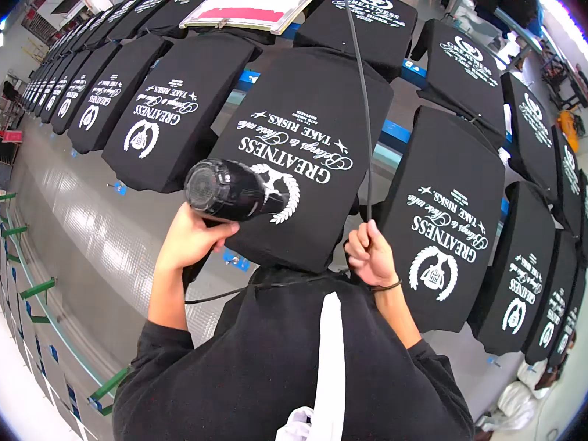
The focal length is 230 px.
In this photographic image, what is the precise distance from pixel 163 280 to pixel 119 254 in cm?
179.0

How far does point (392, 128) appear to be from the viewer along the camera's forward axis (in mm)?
636

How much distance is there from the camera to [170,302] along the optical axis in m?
0.284

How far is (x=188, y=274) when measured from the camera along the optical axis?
0.331 metres

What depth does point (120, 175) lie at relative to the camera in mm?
618

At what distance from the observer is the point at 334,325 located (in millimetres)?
261

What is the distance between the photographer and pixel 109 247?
4.943ft

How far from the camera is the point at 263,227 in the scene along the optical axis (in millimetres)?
560

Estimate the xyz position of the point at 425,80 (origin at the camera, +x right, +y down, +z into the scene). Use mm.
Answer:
(507, -532, 633)

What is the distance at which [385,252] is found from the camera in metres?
0.375

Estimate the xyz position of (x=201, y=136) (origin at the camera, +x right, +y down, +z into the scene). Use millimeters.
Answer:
(-298, -274, 654)

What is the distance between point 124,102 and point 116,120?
0.092 meters

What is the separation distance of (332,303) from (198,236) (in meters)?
0.215

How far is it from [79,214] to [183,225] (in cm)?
246.5

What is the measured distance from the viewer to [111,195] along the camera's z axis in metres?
1.531

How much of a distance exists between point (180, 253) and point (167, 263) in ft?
0.085

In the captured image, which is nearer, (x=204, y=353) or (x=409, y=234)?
(x=204, y=353)

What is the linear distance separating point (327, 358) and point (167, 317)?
9.62 inches

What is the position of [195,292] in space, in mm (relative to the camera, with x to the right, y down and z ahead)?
(-658, 487, 1363)
